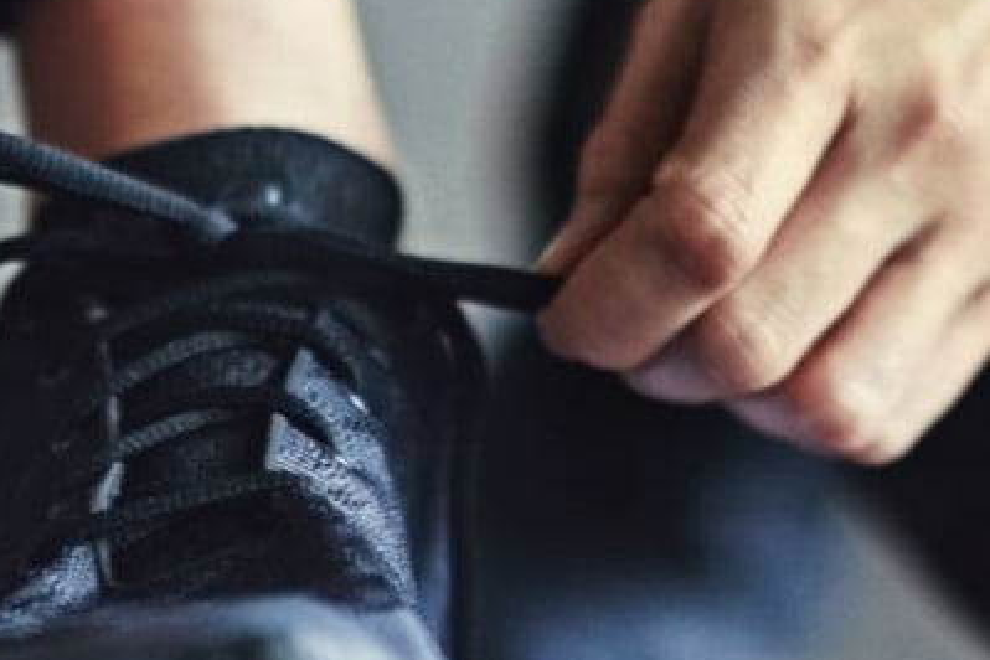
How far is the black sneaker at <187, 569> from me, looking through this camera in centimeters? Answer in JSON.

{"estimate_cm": 63.2}

